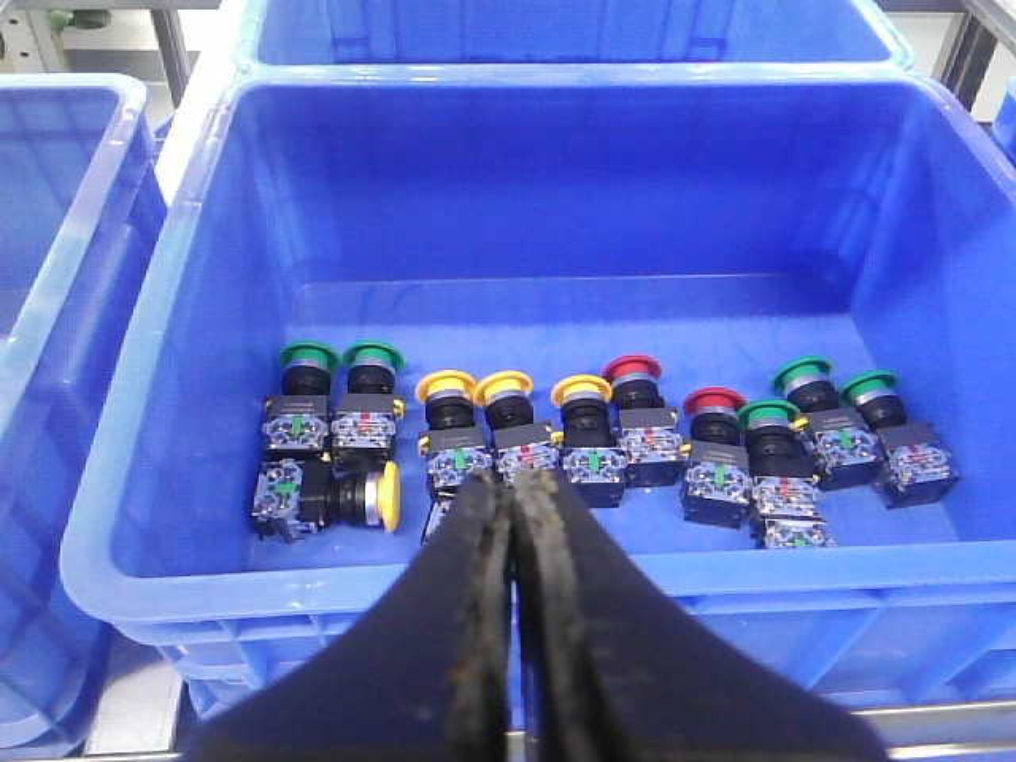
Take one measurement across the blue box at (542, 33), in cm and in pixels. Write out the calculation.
Actual span ≈ 42.3 cm
Opposite edges: (242, 34), (897, 32)
Span in the image = √((897 − 242)² + (34 − 32)²) = 655 px
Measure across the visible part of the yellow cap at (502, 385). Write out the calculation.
Actual span ≈ 3.6 cm
Opposite edges: (473, 393), (530, 378)
Span in the image = √((530 − 473)² + (393 − 378)²) = 59 px
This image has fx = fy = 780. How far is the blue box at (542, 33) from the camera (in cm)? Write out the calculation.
Distance = focal length × actual span ÷ span in the image = 780 × 42.3 ÷ 655 = 50.4 cm
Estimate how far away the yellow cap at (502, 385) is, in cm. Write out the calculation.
Distance = focal length × actual span ÷ span in the image = 780 × 3.6 ÷ 59 = 47.6 cm
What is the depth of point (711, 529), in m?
0.45
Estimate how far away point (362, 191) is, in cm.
50.7
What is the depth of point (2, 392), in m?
0.30
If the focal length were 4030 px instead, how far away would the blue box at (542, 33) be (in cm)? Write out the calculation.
Distance = focal length × actual span ÷ span in the image = 4030 × 42.3 ÷ 655 = 260.3 cm
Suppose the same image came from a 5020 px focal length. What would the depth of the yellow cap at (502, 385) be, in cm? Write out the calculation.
Distance = focal length × actual span ÷ span in the image = 5020 × 3.6 ÷ 59 = 306.3 cm
